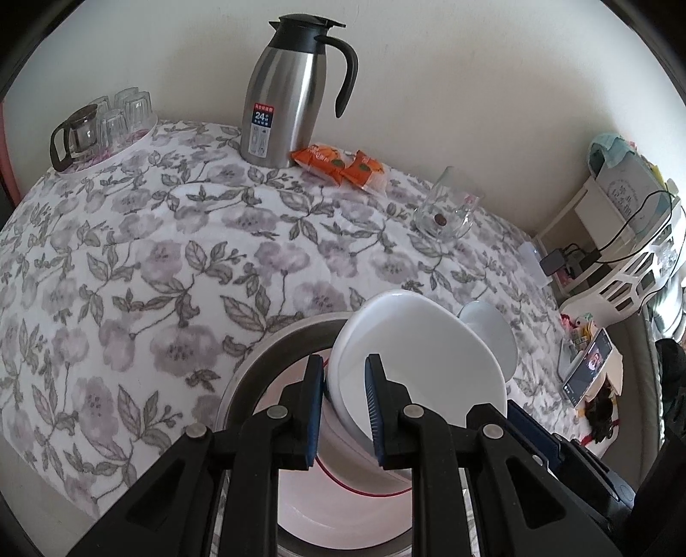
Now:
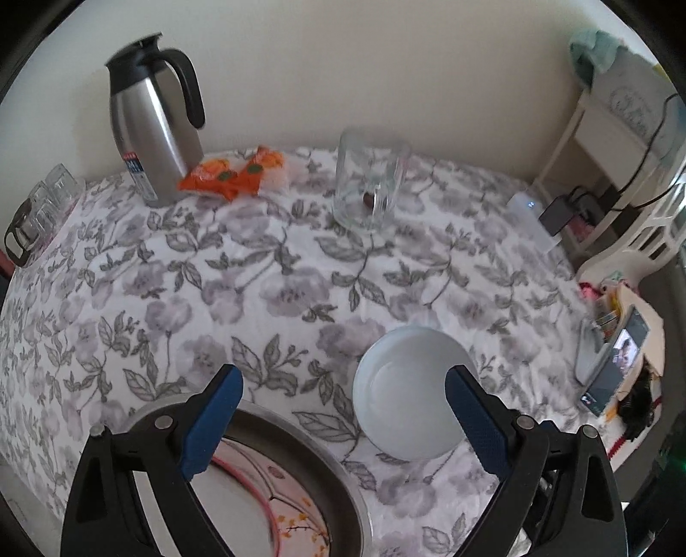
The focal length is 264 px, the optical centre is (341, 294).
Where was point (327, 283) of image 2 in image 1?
[416, 267]
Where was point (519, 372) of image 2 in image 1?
[525, 357]
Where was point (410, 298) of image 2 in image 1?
[465, 291]
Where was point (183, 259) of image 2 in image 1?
[298, 216]
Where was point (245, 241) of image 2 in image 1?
[353, 220]
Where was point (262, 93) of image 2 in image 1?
[369, 109]
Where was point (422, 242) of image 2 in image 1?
[469, 258]
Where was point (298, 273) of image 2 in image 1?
[396, 255]
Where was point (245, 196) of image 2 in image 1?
[346, 185]
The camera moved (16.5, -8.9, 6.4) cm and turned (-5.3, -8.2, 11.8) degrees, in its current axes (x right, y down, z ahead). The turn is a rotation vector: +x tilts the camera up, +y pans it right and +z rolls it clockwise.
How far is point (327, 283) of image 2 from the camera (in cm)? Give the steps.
In image 1: (416, 267)
Lens distortion: small
Without the rotation = (416, 267) rotated by (5.3, 8.2, -11.8) degrees = (450, 220)
Parallax in x = 450 − 327 = 123 px
Pixels from centre = 450 − 341 = 109 px
Depth = (focal length × move right − pixels from centre × move ahead) ÷ parallax = (264 × 16.5 − 109 × 6.4) ÷ 123 = (4356 − 697.6) ÷ 123 = 3658.4 ÷ 123 = 29.7 cm
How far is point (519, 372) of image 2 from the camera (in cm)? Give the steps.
In image 1: (525, 357)
Lens distortion: too large to triangulate
Depth ≈ 25.5 cm
